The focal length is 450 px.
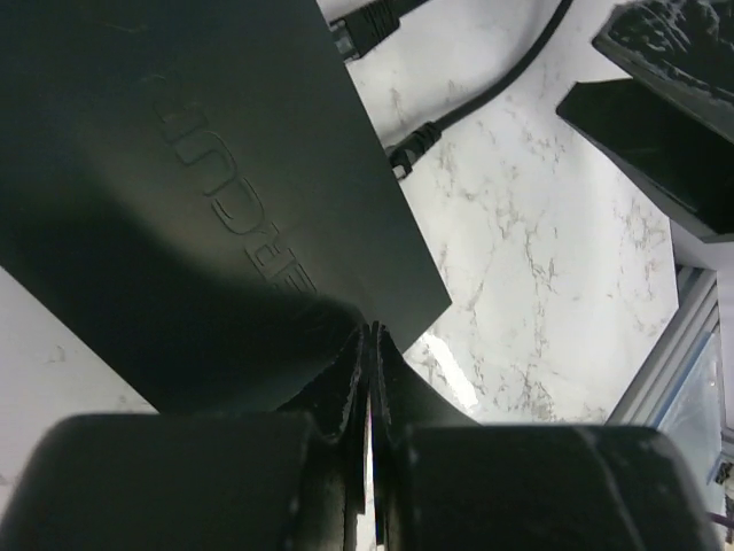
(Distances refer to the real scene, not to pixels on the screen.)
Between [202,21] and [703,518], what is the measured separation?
0.403 ft

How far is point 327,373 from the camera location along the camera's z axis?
0.329 feet

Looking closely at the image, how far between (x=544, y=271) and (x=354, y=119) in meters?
0.167

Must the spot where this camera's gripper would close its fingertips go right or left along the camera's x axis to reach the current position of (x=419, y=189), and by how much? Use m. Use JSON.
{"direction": "right", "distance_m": 0.021}

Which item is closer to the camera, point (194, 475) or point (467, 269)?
point (194, 475)

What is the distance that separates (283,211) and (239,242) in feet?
0.050

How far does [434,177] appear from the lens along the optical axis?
19.2 cm

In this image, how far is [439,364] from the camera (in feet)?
0.717

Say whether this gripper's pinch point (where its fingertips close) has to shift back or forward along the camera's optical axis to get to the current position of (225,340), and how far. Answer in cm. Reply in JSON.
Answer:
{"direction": "back", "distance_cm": 2.7}

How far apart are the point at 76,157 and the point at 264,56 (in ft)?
0.166

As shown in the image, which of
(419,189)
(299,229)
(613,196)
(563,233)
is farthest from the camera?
(613,196)

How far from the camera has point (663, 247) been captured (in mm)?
356

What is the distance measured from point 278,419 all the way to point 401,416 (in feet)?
0.152

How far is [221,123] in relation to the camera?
0.365ft

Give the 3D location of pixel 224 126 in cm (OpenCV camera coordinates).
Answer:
(-3.7, -3.8, 11.2)

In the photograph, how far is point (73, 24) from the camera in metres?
0.090

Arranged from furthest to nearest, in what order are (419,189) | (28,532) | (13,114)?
(419,189) > (13,114) > (28,532)

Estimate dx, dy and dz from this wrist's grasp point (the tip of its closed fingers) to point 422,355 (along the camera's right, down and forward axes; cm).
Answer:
(2.4, 1.8, 6.1)

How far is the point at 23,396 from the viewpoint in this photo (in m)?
0.119

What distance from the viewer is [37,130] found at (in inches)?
3.55

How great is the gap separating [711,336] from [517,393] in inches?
13.28

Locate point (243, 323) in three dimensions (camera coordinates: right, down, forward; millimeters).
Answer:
(-36, 13, 125)

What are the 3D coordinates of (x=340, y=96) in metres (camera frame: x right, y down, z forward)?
(-0.010, -0.052, 0.129)

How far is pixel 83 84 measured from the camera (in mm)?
93

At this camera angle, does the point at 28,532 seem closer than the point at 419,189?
Yes

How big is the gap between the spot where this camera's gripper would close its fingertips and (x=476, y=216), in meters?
0.095
